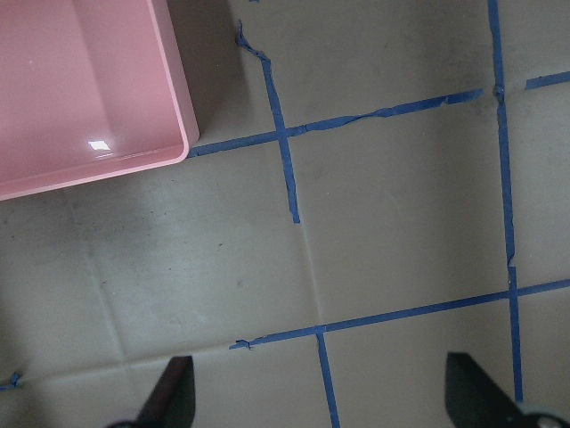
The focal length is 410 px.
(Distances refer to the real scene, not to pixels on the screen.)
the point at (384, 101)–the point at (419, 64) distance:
51 mm
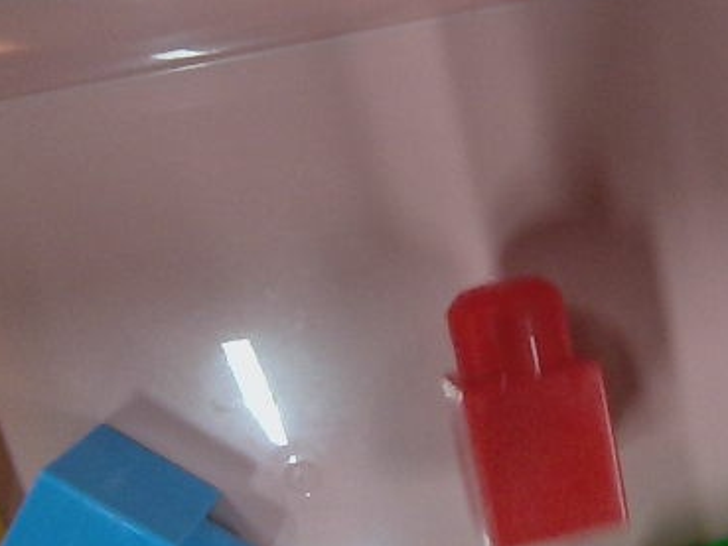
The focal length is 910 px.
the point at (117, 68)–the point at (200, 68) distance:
19 mm
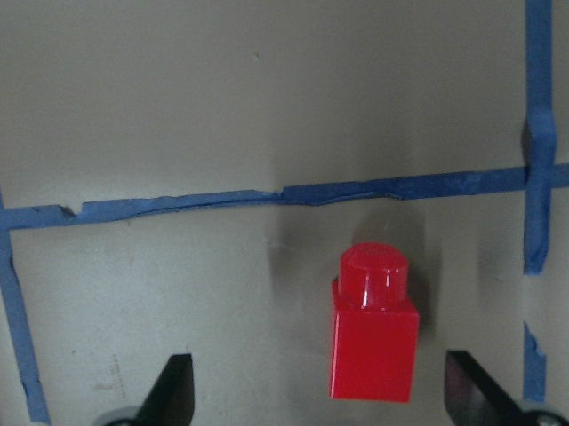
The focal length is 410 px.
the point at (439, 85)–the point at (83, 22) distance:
146 mm
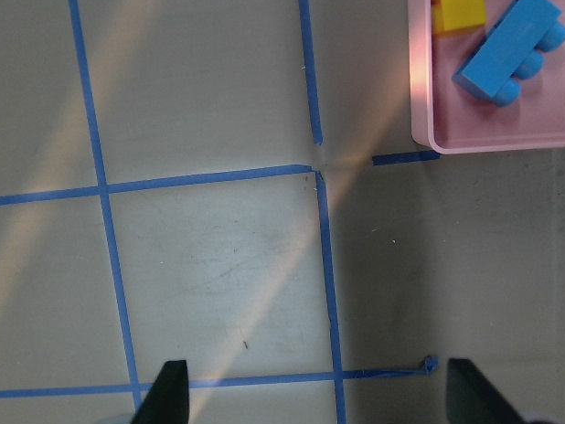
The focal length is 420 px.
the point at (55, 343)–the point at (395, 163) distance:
450 mm
